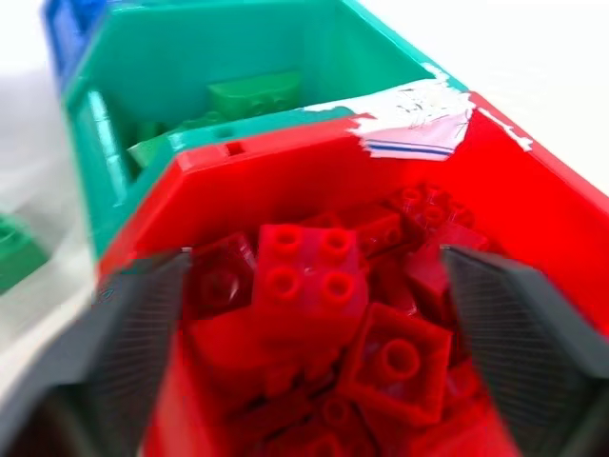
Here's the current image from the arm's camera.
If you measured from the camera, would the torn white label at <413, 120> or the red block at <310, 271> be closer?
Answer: The red block.
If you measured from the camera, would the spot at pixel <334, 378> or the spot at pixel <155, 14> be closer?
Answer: The spot at pixel <334, 378>.
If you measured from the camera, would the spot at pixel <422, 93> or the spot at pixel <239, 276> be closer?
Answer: The spot at pixel <239, 276>.
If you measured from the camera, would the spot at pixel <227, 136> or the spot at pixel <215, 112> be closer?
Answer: The spot at pixel <227, 136>.
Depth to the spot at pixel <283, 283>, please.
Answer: 0.103 meters.
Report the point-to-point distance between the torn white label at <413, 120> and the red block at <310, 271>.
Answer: 0.077 meters.
